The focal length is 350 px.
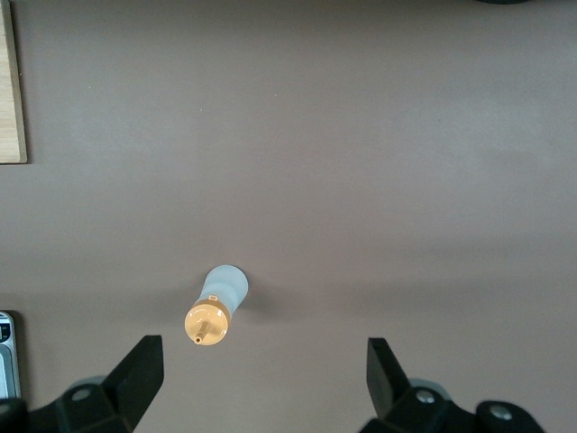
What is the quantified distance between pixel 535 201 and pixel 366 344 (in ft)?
1.20

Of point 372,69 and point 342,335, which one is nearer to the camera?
point 372,69

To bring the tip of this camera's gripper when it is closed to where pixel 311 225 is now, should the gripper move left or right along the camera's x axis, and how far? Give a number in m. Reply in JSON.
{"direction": "right", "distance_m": 0.044}

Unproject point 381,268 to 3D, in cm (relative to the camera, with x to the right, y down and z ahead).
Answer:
(15.0, 8.3, 57.6)

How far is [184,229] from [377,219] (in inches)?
12.35

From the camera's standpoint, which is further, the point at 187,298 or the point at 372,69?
the point at 187,298

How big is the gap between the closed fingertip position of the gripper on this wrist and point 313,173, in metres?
0.42

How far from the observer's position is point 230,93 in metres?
0.54

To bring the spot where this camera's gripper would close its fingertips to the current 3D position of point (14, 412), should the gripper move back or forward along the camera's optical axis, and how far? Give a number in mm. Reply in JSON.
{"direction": "back", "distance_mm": 65}

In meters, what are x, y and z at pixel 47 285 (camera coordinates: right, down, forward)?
(-0.406, 0.113, 0.576)

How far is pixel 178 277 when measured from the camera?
57.6cm

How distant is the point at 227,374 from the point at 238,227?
25.6 centimetres

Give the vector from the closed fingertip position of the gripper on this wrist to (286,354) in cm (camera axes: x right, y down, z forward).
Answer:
(0.3, 17.4, 42.9)

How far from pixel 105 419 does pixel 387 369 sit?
0.09 meters

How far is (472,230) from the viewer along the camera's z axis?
570 millimetres

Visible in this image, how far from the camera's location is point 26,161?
0.55 metres

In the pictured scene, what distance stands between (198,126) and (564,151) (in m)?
0.59

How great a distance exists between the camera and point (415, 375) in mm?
598

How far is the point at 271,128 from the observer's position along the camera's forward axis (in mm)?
549

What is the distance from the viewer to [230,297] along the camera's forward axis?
47.9cm

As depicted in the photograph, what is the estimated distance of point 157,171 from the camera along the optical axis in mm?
555

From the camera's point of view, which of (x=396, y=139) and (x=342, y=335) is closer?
(x=396, y=139)

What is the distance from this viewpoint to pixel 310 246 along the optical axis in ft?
1.87

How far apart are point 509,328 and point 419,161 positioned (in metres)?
0.33

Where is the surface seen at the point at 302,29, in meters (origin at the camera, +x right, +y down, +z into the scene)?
(0.018, -0.289, 0.531)
